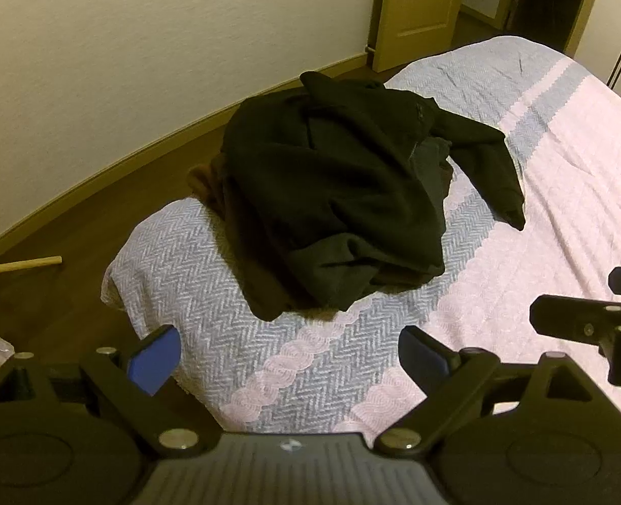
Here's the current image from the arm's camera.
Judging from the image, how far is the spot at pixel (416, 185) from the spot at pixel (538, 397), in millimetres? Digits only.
369
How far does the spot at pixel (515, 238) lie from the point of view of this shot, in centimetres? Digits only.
48.4
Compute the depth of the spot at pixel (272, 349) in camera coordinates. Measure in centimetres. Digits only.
37.5
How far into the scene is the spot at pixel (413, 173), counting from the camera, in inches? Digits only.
16.6
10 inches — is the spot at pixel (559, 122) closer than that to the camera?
nope
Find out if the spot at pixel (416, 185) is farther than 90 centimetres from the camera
nope
